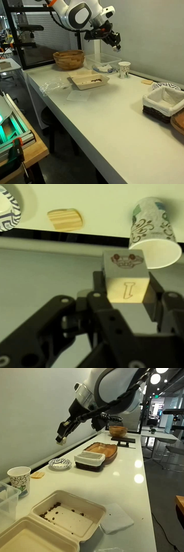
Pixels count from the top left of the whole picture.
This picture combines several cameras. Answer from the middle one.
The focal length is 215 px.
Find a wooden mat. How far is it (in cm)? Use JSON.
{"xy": [65, 220], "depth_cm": 47.0}
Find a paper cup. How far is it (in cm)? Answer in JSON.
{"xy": [151, 223], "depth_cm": 35.5}
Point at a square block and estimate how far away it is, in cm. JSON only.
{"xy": [126, 275], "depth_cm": 14.4}
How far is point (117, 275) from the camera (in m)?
0.144
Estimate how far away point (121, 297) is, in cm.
15.4
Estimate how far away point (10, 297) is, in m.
0.502
